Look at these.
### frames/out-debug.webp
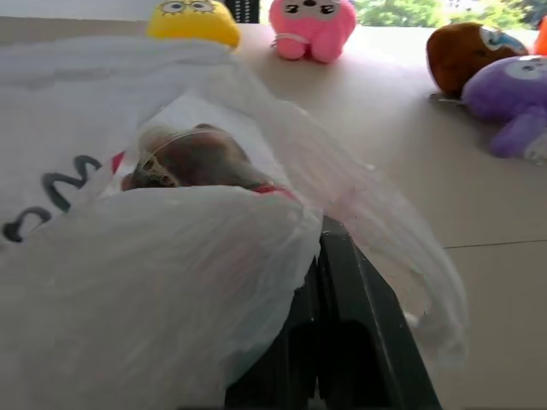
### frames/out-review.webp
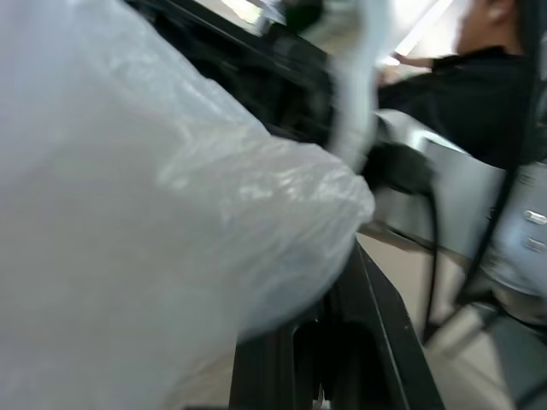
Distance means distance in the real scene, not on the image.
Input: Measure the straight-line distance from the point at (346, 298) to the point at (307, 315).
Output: Approximately 0.3 inches
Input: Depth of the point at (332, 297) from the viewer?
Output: Approximately 2.6 inches
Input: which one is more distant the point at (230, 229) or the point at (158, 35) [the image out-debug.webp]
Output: The point at (158, 35)
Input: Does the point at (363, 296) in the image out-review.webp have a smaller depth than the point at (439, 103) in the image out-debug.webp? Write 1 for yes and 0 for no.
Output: 1
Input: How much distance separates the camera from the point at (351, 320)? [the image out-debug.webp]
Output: Approximately 2.3 inches
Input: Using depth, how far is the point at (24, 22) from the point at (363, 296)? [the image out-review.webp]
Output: Approximately 4.3 inches
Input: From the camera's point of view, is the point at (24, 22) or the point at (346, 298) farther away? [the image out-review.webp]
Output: The point at (24, 22)
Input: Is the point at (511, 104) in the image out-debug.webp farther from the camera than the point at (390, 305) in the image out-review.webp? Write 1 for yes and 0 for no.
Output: 1
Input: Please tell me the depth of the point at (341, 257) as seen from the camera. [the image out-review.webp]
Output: Approximately 2.8 inches
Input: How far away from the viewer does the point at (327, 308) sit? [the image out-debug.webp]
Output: Approximately 2.5 inches
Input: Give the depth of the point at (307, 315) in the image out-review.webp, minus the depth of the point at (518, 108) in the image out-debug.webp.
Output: -9.8 inches
